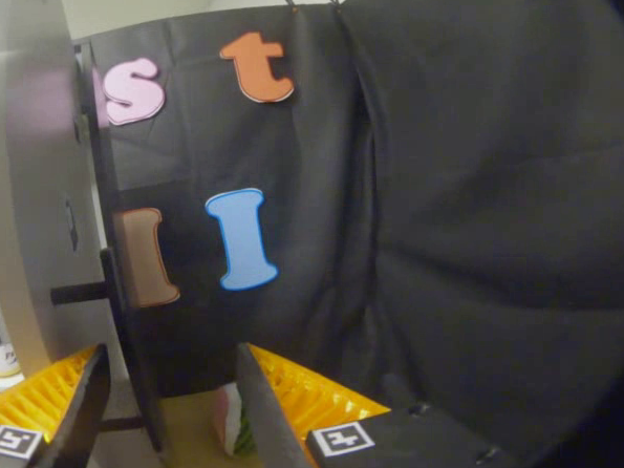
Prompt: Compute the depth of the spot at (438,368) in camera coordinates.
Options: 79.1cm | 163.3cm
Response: 79.1cm

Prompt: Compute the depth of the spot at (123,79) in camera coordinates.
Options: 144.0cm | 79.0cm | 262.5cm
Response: 79.0cm

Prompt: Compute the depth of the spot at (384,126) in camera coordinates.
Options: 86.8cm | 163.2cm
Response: 86.8cm

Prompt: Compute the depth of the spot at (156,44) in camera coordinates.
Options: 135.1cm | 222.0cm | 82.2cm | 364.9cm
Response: 82.2cm

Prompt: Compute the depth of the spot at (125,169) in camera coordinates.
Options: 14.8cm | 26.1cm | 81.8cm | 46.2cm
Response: 81.8cm

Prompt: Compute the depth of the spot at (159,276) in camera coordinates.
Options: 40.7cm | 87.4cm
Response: 87.4cm

